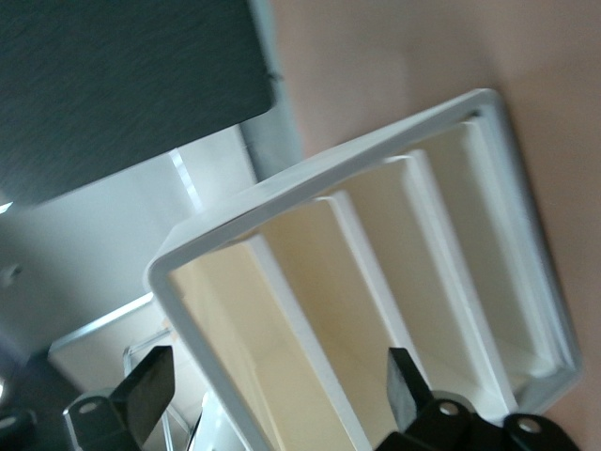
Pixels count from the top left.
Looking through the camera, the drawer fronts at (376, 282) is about 0.275 m away.
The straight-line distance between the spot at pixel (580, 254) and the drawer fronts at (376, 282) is 0.169 m.
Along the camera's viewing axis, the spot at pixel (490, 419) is 0.324 m out.
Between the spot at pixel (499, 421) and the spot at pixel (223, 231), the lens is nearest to the spot at pixel (223, 231).
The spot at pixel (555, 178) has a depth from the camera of 0.281 m.
